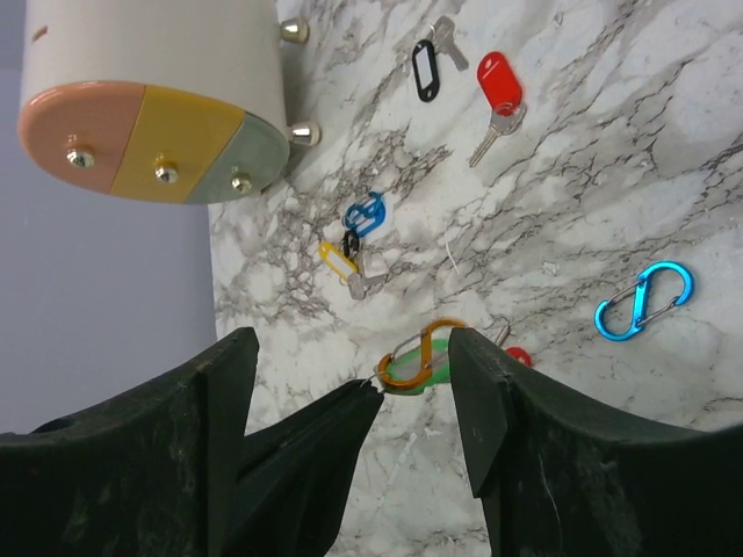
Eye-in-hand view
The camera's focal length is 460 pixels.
**Coming at the blue clip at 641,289 from the same side as the silver house key at 442,29: is that the left or right in the camera image?**
Left.

**Would the left-right distance between the silver house key at 442,29 and the blue clip start shrinking if the silver house key at 442,29 rolled toward the left of the picture?**
No.

**Were the two exactly the same model, which would appear tinier in this gripper's view, the blue clip or the silver house key at 442,29?**
The silver house key.

**Assuming identical actual sizes, which would cover fewer pixels: the blue clip or the silver house key at 442,29?**
The silver house key.

**Looking from the bottom of the picture upward, is the blue clip seen earlier than the silver house key at 442,29?**
Yes.

**If a perception system reported the red tag at 502,87's side relative to the gripper in the camera view without error, which side would it report, left or right?**
Right.

